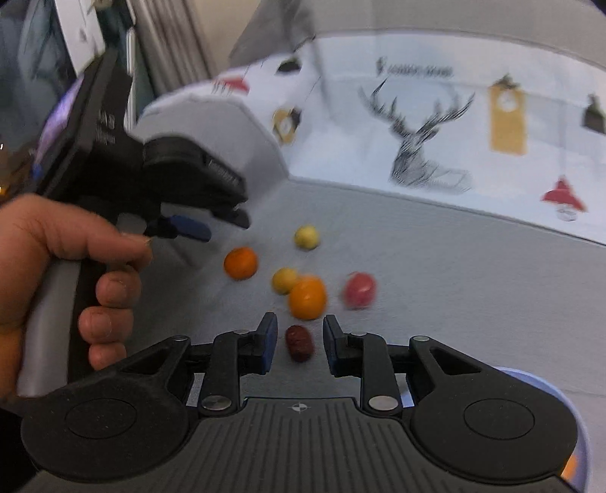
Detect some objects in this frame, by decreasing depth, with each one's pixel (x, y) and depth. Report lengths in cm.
1. small yellow fruit: [307, 237], 31.4 cm
2. orange fruit: [241, 263], 30.6 cm
3. small yellow fruit: [283, 280], 28.1 cm
4. orange fruit: [308, 298], 25.3 cm
5. red fruit: [359, 291], 24.8 cm
6. dark red fruit: [299, 343], 23.3 cm

